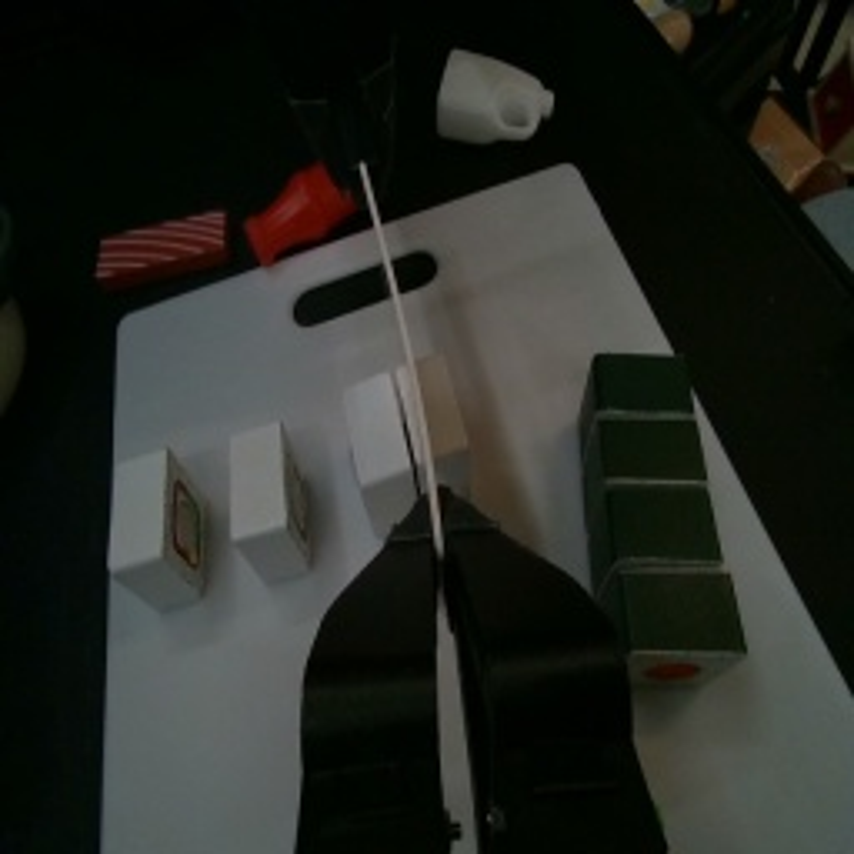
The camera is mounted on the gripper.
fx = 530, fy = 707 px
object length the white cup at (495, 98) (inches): 3
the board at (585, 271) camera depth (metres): 0.27
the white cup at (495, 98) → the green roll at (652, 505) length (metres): 0.21
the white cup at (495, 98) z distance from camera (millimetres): 303
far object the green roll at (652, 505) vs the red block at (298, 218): red block
